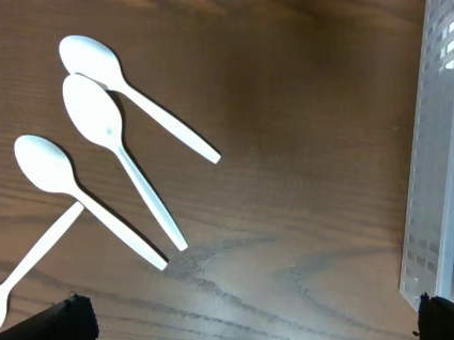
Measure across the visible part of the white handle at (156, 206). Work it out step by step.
Physical size ≈ 10.0 cm
Opposite edges: (118, 148), (184, 248)
Apparent size = √((184 - 118)² + (248 - 148)²) = 120 px
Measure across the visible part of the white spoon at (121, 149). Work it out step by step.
Physical size ≈ 14.9 cm
Opposite edges: (66, 76), (175, 221)
Apparent size = √((175 - 66)² + (221 - 76)²) = 181 px
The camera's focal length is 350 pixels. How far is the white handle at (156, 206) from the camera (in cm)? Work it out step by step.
Distance from the camera = focal length · physical size / apparent size = 350 · 10.0 / 120 = 29.2 cm
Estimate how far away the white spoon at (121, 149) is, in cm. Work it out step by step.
Distance from the camera = focal length · physical size / apparent size = 350 · 14.9 / 181 = 28.8 cm
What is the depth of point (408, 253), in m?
0.277
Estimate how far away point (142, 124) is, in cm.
29.2
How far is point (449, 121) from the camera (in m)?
0.210
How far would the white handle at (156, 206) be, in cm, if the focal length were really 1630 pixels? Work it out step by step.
Distance from the camera = focal length · physical size / apparent size = 1630 · 10.0 / 120 = 135.8 cm
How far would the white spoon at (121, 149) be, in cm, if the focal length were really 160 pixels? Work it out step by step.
Distance from the camera = focal length · physical size / apparent size = 160 · 14.9 / 181 = 13.2 cm
